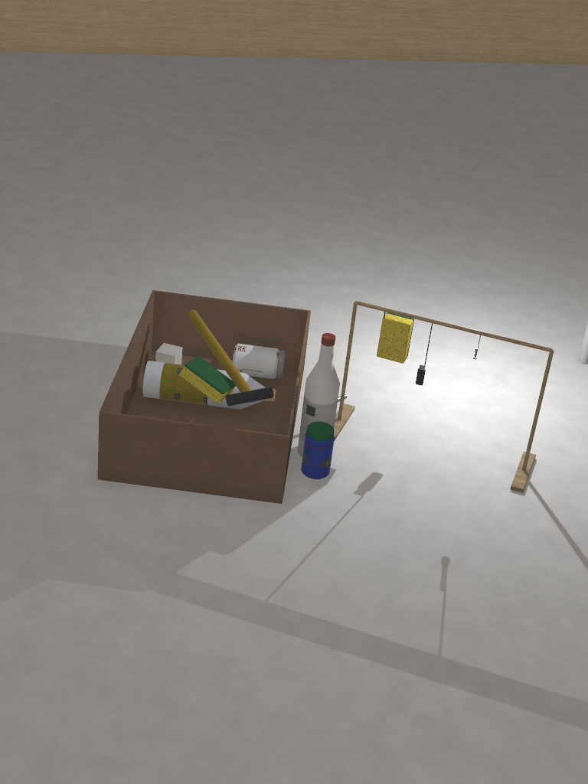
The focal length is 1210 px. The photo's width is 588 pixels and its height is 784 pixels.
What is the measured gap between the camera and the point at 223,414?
9.433ft

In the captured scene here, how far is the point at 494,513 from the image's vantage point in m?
2.64

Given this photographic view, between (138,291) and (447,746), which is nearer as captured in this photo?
(447,746)

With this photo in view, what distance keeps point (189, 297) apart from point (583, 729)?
1.46 m

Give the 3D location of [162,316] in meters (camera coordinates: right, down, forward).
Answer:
(-0.332, -0.191, 3.062)

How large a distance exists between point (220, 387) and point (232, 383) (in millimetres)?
55

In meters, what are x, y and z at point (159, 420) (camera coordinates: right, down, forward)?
(-0.279, 0.060, 2.513)

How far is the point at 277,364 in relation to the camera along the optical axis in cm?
300.0

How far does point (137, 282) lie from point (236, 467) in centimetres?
106.2

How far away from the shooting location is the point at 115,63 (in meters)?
5.31

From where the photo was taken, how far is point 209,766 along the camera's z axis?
194.8cm

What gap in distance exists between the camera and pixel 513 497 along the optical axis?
2700 millimetres

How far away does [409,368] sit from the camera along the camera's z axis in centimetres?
316.9

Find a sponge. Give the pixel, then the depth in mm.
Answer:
(207, 379), 2778 mm

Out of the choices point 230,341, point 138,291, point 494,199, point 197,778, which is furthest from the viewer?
point 494,199

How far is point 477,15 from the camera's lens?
5.83 meters

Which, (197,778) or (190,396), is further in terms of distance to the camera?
(190,396)

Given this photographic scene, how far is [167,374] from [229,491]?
0.40 meters
